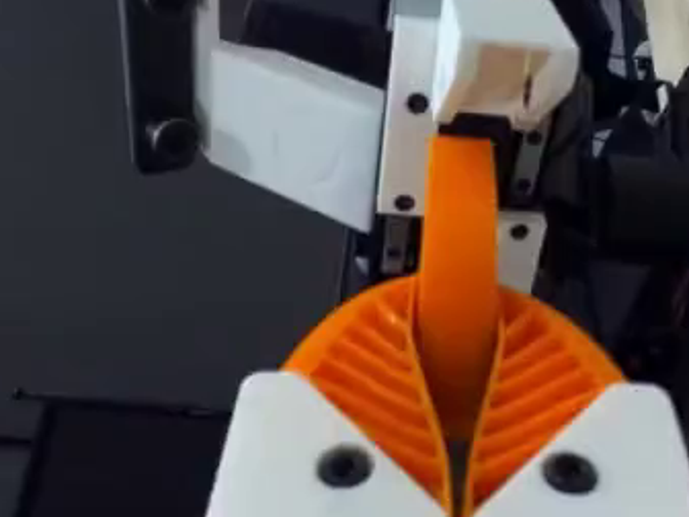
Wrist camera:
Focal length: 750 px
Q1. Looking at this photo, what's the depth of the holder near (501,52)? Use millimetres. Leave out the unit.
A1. 200

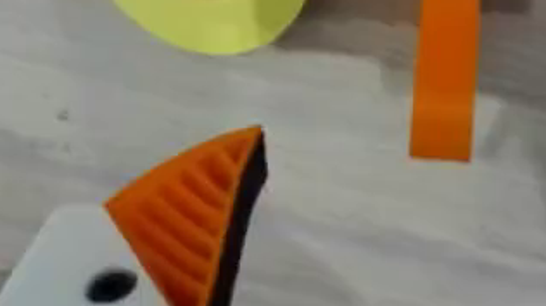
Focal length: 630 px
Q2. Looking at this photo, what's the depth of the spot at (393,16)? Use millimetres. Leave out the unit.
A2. 268

